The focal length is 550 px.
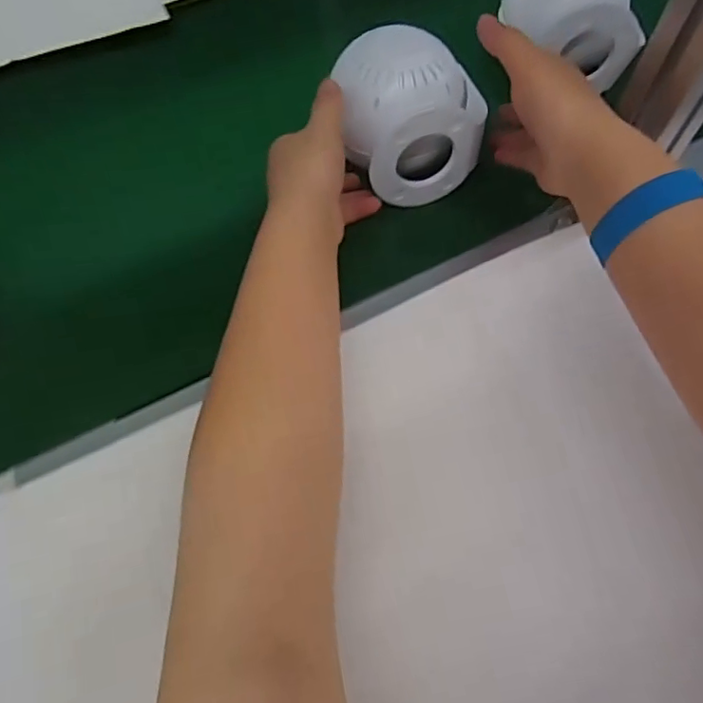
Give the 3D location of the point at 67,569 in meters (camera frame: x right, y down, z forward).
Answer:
(-0.173, 0.133, 0.342)

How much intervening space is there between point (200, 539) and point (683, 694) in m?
0.249

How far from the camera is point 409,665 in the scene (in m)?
0.315

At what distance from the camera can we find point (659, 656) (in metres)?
0.282

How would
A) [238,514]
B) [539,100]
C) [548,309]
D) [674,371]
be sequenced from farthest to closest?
[548,309] → [539,100] → [674,371] → [238,514]

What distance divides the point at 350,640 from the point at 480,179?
35.2cm

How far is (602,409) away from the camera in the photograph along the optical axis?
34.9cm

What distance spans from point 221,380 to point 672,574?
264 mm

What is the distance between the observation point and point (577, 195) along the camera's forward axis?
0.323 meters

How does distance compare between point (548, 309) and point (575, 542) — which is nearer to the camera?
point (575, 542)

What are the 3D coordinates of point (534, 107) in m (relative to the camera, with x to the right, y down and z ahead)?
(0.110, -0.146, 0.323)

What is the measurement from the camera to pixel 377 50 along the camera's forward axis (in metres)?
0.392

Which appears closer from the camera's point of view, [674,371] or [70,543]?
[674,371]

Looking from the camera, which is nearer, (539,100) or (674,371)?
(674,371)

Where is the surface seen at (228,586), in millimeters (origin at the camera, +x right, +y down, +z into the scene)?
(-48, 93, 220)

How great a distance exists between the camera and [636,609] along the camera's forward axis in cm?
29.8

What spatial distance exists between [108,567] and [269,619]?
0.181m

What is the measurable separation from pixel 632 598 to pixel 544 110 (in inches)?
11.11

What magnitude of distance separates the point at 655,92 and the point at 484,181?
14.4cm

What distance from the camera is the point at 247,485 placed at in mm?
236

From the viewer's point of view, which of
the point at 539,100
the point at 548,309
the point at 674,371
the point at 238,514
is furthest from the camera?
the point at 548,309

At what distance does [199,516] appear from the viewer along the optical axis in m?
0.238

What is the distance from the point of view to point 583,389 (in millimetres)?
357
